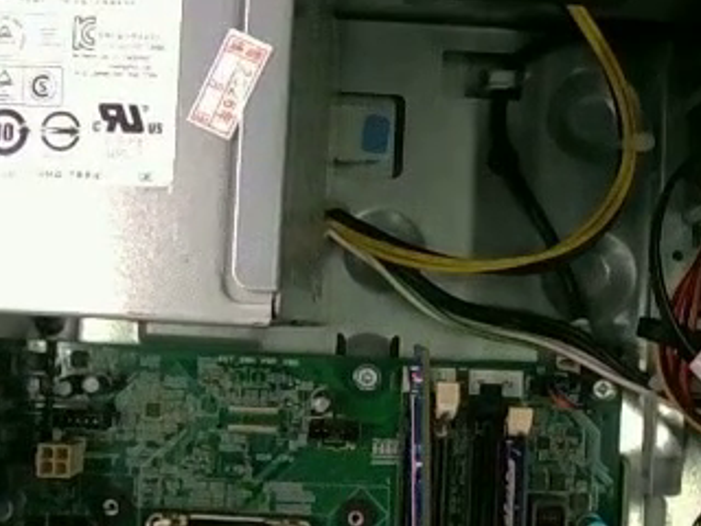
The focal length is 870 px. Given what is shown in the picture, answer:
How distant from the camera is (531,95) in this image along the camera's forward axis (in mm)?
280

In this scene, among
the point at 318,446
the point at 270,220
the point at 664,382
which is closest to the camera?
the point at 270,220

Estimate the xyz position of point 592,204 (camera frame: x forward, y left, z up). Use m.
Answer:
(0.276, -0.077, 0.018)

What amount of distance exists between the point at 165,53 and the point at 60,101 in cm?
1.7

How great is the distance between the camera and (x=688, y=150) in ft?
0.882

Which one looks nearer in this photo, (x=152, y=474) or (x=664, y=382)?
(x=664, y=382)

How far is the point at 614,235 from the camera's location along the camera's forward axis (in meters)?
0.275

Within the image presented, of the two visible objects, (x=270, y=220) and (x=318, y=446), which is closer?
(x=270, y=220)

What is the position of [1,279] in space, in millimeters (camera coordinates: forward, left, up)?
(127, 51, -2)

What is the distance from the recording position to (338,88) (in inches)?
11.05

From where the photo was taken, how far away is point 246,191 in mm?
126

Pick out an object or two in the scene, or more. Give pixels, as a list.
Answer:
- ram [419, 502]

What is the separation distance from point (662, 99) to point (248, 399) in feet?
0.521

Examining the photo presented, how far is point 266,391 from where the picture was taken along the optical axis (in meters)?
0.266

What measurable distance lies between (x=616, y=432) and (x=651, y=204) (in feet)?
0.237

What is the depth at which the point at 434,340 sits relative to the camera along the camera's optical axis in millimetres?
272

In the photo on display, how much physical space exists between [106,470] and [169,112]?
0.168m

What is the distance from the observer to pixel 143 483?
0.263 m
